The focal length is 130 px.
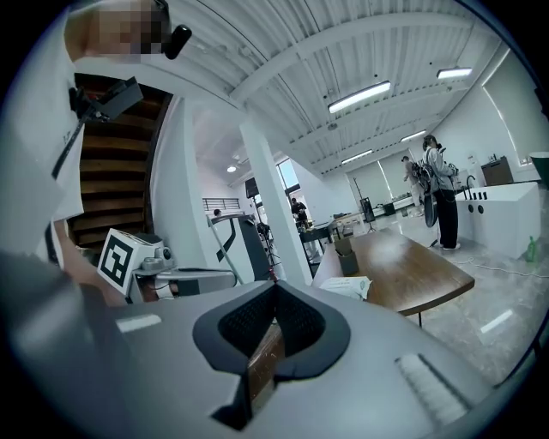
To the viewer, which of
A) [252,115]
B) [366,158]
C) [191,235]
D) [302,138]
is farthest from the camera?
[366,158]

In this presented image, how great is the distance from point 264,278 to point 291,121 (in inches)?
111.39

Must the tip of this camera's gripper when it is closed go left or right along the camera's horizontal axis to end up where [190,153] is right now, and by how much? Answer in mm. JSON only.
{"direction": "left", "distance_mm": 719}

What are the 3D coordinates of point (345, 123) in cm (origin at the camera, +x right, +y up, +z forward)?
(149.3, 206.4, 223.3)

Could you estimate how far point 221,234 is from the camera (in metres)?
1.268

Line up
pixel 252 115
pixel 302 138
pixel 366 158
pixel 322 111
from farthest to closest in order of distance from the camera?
pixel 366 158 > pixel 302 138 > pixel 322 111 > pixel 252 115

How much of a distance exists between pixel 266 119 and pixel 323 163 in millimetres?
3350

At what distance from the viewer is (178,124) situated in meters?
0.948

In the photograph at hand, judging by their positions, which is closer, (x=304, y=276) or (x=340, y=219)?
(x=304, y=276)

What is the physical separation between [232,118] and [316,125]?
1.960 m

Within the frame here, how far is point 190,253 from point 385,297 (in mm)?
1190

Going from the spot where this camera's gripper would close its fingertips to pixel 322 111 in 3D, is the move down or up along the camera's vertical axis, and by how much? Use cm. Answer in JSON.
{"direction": "up", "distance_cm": 218.8}

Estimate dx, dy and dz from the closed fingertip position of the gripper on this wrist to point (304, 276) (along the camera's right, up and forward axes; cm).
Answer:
(33.3, -61.6, 127.9)

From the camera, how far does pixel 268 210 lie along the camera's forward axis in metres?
1.510

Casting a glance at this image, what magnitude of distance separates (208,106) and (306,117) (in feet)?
6.174

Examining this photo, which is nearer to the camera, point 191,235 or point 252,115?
point 191,235

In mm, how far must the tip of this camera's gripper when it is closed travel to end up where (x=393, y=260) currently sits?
701

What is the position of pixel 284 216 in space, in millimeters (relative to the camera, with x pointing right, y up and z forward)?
(89, 17, 1425)

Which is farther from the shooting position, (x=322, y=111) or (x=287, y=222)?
(x=322, y=111)

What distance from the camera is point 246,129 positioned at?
1583 millimetres

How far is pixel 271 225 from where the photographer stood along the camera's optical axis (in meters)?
1.508

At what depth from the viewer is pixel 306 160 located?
4042 mm

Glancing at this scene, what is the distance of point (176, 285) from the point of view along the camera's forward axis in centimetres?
12.0

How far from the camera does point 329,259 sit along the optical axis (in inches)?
32.99

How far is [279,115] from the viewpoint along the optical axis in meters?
2.019

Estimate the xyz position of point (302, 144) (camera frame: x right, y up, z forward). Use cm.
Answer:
(64.3, 182.4, 291.5)

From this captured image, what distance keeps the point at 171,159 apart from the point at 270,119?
6.176ft
